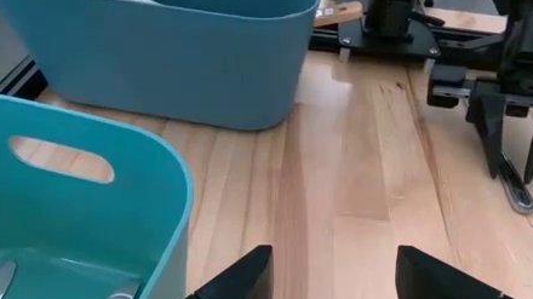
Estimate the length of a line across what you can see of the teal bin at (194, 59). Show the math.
True size ≈ 23.2 cm
Edge pixels: (30, 53), (305, 53)
Apparent size = 305 − 30 = 275 px
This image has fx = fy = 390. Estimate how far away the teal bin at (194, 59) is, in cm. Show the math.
Depth = focal length × true size / apparent size = 390 × 23.2 / 275 = 32.9 cm
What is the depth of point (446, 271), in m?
0.09
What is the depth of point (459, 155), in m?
0.38
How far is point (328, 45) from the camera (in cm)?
48.3
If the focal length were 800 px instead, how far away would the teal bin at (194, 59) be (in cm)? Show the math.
Depth = focal length × true size / apparent size = 800 × 23.2 / 275 = 67.5 cm
